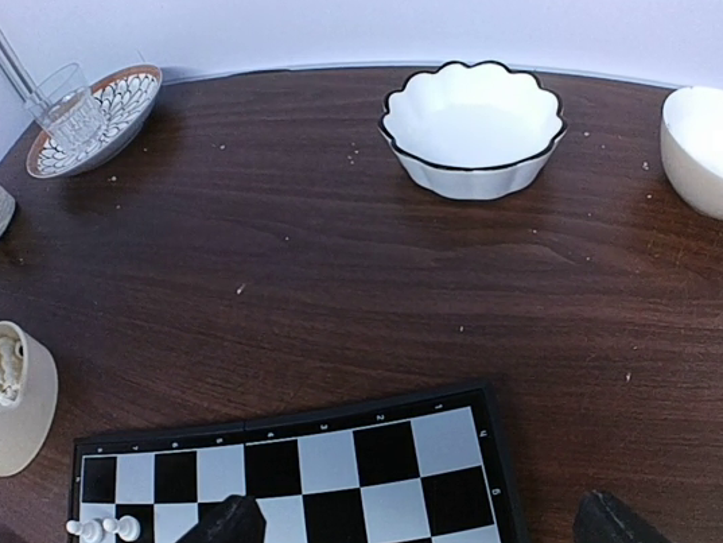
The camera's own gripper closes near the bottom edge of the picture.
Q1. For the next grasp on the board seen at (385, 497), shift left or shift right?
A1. Left.

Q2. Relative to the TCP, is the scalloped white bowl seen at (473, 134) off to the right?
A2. Yes.

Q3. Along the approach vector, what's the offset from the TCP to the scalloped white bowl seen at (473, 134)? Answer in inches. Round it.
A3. 13 inches.

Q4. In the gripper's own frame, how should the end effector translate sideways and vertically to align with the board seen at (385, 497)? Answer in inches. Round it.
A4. Left 1 inch; down 4 inches.

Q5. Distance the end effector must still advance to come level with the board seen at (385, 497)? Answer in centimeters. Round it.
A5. 9 centimeters.

